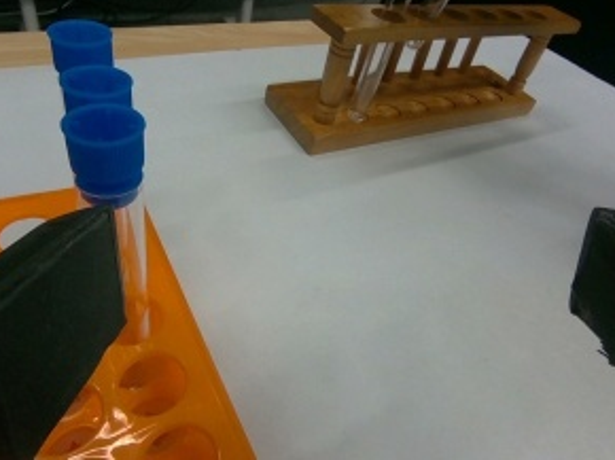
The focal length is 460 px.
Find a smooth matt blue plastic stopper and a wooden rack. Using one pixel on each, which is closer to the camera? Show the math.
Smooth matt blue plastic stopper: pixel (102, 126), depth ≈ 10.0 cm
Wooden rack: pixel (448, 96), depth ≈ 37.9 cm
Depths: 10.0 < 37.9
Closer to the camera: smooth matt blue plastic stopper
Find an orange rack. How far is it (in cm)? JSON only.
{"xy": [151, 412], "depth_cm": 12.7}
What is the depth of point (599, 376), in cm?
22.0
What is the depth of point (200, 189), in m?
0.260
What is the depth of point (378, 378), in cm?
19.6
